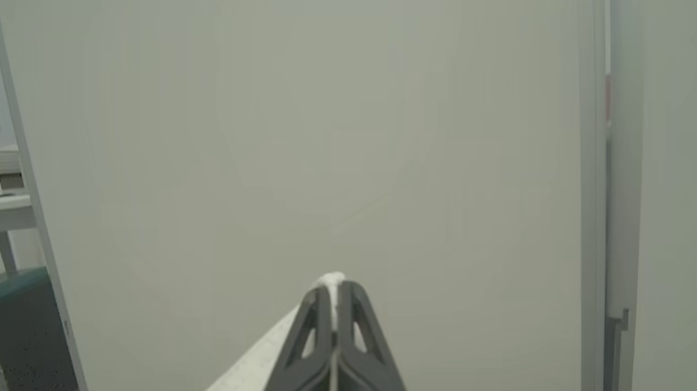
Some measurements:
viewer distance to pixel (192, 262): 77.4 cm
pixel (129, 368) distance to camera: 83.5 cm
shallower of pixel (438, 10) and pixel (182, 195): pixel (438, 10)
depth at pixel (215, 295): 77.1 cm
lens-to-pixel (211, 292) distance: 77.2 cm
point-to-point distance pixel (215, 295)–pixel (438, 10): 57.8 cm
